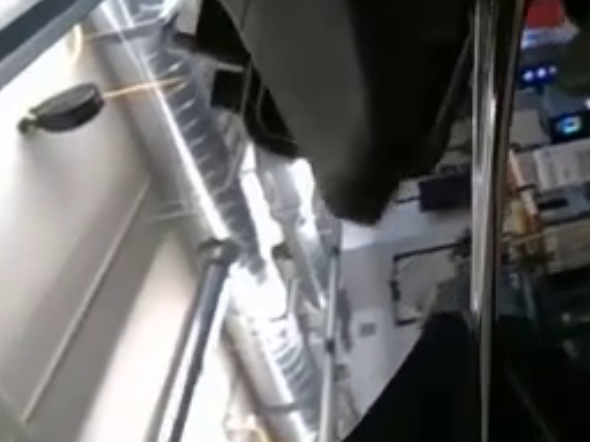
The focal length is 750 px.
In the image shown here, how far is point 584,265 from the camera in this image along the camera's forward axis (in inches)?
161.46

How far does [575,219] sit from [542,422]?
4.409 m

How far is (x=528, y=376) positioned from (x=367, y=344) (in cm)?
483.4

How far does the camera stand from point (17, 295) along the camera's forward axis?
10.822ft

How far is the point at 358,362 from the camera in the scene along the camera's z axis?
4780mm

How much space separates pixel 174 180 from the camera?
176.83 inches

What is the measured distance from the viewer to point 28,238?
344.5 centimetres

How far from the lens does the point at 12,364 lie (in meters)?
3.194

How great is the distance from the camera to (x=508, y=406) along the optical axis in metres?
0.081

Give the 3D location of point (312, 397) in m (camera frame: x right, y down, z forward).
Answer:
(0.124, 1.070, 4.584)

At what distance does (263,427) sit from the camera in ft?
14.729

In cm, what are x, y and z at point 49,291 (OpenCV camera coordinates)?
(-104.7, 30.7, 348.6)

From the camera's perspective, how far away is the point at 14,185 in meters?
3.414

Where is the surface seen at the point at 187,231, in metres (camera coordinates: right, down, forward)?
(-0.616, 0.062, 4.671)
